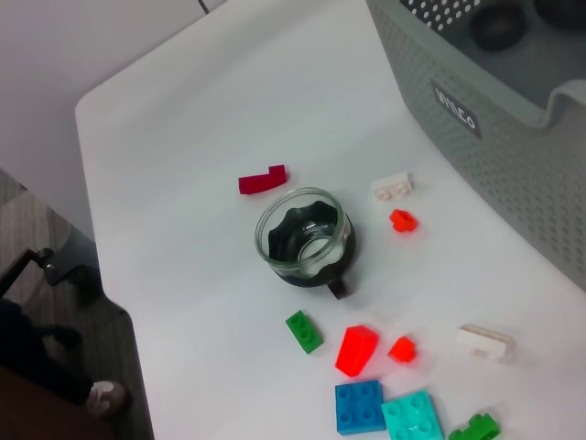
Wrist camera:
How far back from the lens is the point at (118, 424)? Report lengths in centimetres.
143.4
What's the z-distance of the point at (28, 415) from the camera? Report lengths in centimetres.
113.1
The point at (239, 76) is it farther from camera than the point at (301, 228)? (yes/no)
Yes
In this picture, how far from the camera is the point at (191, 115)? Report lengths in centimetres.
67.7
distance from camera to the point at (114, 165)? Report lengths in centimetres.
68.7
